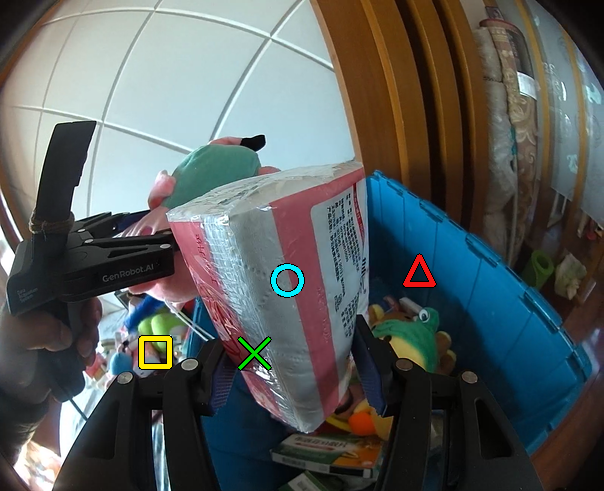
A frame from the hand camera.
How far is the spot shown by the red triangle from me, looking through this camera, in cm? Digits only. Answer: 37.8
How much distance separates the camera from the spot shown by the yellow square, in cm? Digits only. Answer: 54.1
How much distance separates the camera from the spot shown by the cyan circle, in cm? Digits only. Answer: 6.9
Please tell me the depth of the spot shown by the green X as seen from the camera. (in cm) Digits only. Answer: 8.2
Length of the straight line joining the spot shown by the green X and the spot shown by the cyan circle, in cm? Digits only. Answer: 3.5
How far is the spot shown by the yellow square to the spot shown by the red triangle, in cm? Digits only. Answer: 69.1
